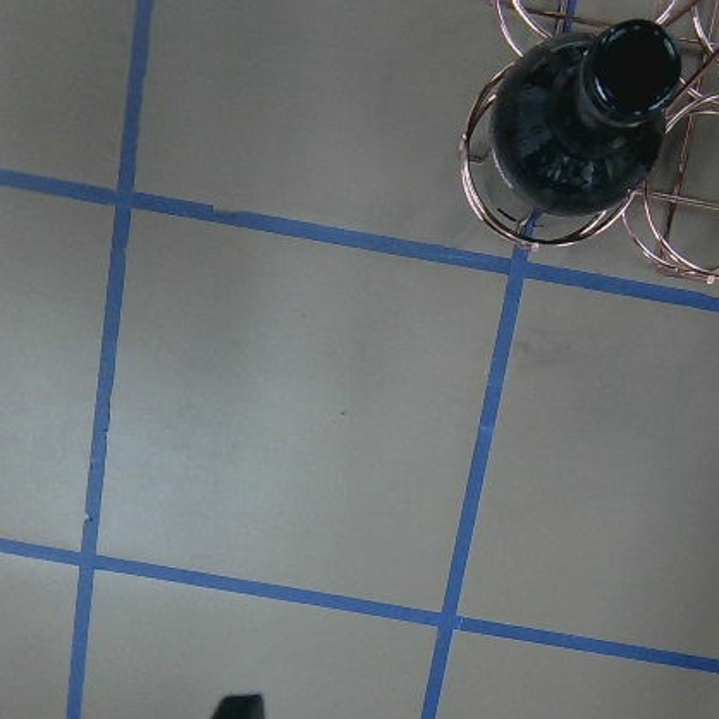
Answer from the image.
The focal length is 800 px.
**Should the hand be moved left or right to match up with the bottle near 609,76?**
right

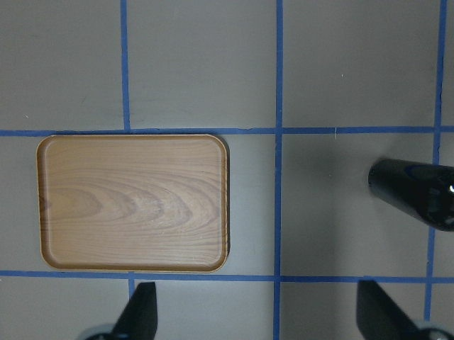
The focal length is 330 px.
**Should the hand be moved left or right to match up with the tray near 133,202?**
left

